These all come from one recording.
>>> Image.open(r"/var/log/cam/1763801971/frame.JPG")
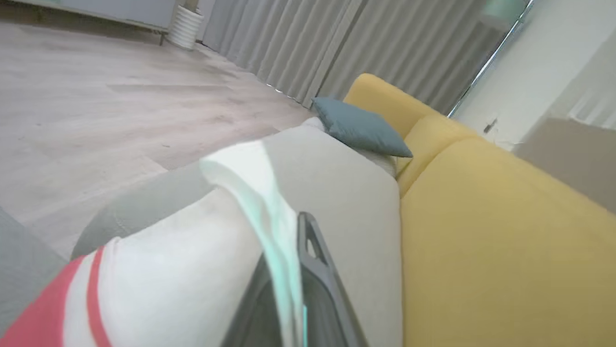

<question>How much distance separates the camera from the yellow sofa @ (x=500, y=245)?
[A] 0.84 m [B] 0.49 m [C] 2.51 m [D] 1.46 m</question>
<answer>B</answer>
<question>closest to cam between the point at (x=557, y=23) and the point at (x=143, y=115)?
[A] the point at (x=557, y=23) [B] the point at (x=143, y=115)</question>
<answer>B</answer>
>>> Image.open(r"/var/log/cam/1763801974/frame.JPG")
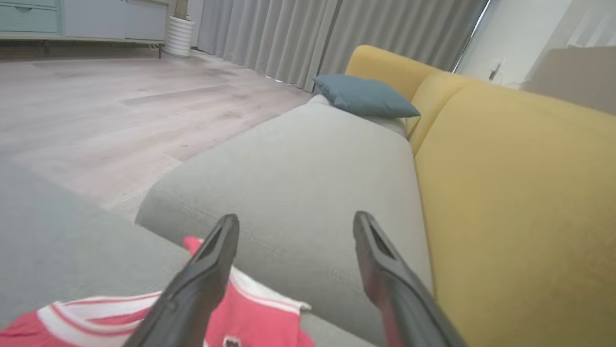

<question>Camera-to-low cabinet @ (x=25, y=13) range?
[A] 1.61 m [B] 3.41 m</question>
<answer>A</answer>
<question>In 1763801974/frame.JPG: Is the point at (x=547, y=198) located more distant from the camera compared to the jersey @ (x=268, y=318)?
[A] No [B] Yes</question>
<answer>B</answer>
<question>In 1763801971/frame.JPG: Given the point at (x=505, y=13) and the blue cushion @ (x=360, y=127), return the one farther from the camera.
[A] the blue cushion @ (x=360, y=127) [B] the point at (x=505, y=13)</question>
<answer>B</answer>
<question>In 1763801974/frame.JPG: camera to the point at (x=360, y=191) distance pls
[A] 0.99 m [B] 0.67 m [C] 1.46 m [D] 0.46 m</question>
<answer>B</answer>
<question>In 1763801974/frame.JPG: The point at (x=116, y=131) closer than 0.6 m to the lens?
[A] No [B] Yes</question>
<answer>A</answer>
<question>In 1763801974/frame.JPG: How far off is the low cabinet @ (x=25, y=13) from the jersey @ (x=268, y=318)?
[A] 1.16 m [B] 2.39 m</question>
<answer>B</answer>
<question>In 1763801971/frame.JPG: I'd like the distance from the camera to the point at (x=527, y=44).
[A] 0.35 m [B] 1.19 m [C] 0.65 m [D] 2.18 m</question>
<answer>D</answer>
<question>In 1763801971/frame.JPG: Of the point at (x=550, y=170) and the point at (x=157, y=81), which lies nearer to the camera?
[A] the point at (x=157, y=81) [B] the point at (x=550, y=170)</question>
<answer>B</answer>
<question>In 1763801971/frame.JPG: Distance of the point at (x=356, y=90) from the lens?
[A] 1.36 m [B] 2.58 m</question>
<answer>B</answer>
